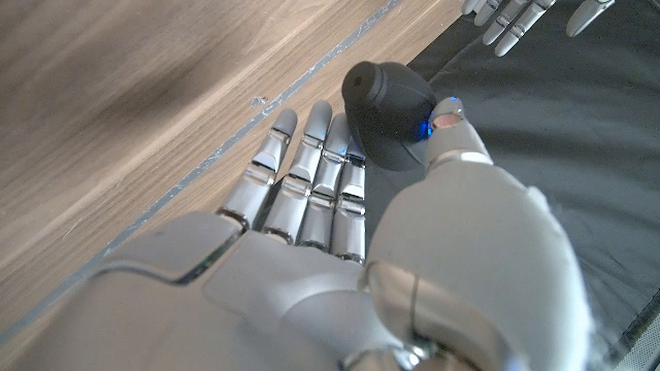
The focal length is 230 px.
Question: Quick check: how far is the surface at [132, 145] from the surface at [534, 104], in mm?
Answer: 833 millimetres.

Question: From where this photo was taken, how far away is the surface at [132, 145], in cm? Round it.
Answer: 21 centimetres.

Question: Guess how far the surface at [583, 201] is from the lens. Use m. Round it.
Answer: 0.58 metres.

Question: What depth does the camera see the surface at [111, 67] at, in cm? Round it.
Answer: 15 centimetres.

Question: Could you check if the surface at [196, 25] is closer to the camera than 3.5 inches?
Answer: No.

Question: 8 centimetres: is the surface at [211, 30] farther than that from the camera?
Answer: Yes.

